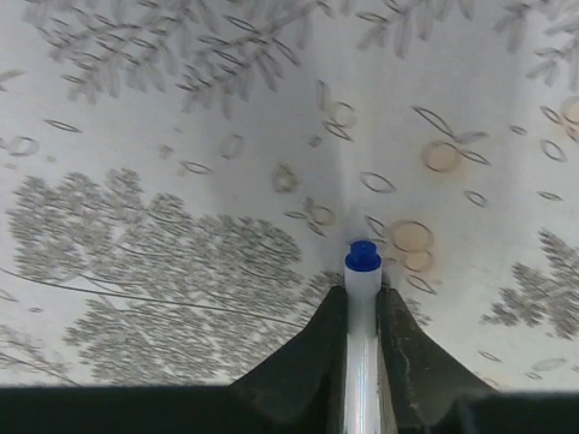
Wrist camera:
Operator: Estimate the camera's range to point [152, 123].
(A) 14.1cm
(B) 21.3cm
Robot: (A)
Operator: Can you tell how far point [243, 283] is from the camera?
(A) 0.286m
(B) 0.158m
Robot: (B)
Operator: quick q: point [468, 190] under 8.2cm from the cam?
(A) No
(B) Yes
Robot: (A)
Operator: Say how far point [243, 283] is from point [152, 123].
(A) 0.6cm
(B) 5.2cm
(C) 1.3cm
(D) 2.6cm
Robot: (B)
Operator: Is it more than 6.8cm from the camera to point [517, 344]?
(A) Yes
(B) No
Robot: (A)
